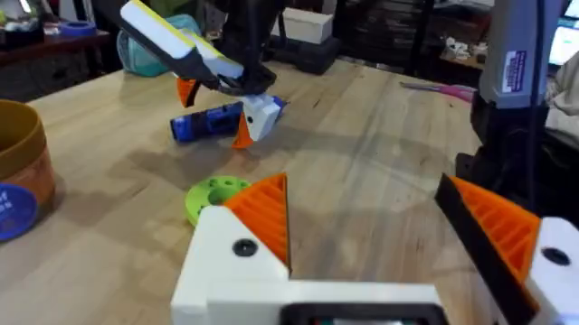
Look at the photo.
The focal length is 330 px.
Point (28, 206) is 3 cm above the tabletop.
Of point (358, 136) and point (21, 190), point (21, 190) is higher.
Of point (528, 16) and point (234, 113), point (234, 113) is lower.
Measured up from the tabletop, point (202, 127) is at 3 cm.
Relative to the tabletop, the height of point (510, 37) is 22 cm.
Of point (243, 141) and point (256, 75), point (256, 75) is higher.
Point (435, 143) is 0 cm above the tabletop.
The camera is 28 cm above the tabletop.
